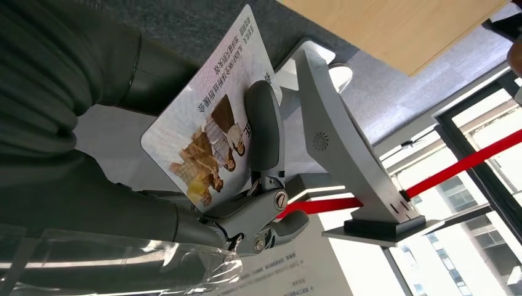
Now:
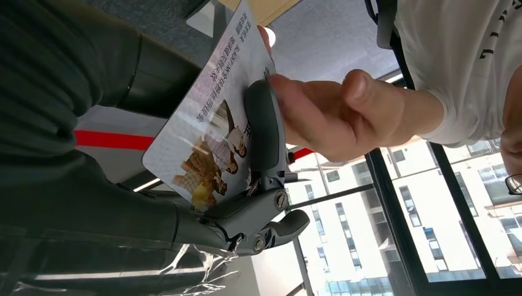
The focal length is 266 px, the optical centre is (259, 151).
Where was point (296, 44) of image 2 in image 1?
[372, 73]
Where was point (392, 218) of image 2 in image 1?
out of view
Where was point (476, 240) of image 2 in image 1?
out of view
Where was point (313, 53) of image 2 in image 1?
[390, 77]
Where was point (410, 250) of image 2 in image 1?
out of view
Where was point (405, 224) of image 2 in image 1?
out of view
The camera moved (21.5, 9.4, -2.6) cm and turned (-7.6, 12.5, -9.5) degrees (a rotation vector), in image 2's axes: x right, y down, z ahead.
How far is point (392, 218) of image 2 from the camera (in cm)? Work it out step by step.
In image 1: out of view, so can't triangulate
Depth by eye ≈ 276.9 cm
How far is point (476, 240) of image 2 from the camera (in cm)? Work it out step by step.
In image 1: out of view, so can't triangulate
Depth by eye ≈ 229.7 cm
